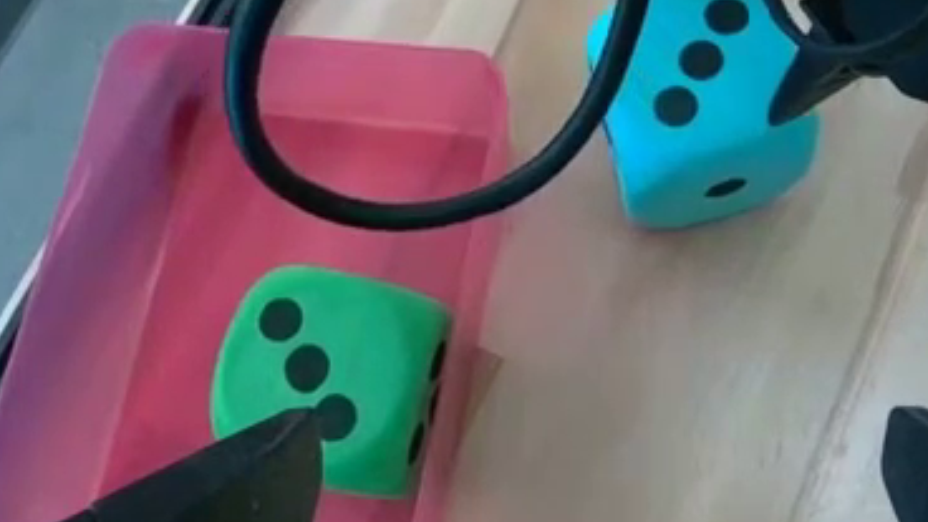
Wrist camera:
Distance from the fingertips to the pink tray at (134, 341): 14 in.
